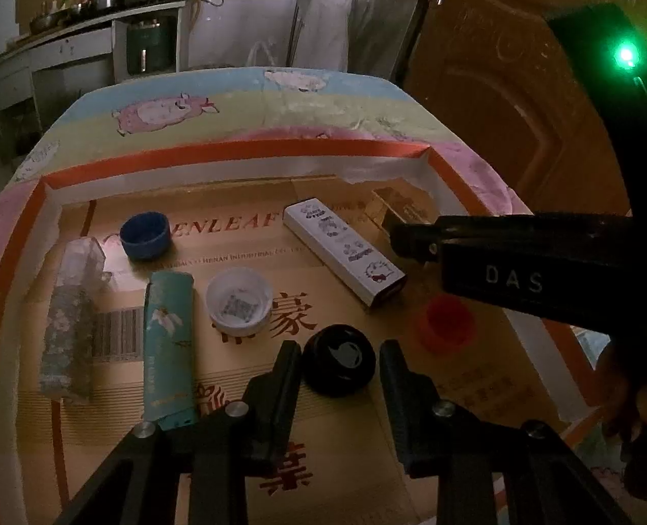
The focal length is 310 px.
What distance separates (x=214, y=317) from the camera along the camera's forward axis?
0.125 meters

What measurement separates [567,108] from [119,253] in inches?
26.31

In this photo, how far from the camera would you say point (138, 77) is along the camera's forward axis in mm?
1145

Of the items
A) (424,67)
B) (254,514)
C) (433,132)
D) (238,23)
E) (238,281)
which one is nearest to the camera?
(254,514)

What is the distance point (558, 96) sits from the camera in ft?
1.317

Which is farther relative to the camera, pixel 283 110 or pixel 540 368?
pixel 283 110

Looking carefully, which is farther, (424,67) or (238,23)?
(238,23)

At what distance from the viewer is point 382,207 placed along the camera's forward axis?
0.689 feet

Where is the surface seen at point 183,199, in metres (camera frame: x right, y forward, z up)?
(-0.092, 0.189, 0.042)

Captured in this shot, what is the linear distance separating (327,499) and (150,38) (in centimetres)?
169.9

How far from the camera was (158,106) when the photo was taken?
29.4cm

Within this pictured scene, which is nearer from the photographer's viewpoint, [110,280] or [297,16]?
[110,280]

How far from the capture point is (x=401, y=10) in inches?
36.15

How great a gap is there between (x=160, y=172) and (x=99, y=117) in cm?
21.8

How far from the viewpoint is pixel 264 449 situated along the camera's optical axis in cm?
6.8

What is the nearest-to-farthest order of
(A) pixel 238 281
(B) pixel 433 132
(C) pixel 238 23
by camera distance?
(A) pixel 238 281, (B) pixel 433 132, (C) pixel 238 23

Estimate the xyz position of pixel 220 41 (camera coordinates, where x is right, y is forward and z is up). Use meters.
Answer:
(-0.618, 1.418, 1.281)

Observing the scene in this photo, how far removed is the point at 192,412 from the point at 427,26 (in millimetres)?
1114

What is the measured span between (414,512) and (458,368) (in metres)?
0.075

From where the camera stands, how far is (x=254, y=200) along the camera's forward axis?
0.198 metres

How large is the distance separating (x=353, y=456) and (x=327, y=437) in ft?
0.044

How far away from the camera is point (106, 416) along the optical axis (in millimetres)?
98

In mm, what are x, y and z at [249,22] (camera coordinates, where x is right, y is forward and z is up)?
(-452, 1386, 1396)
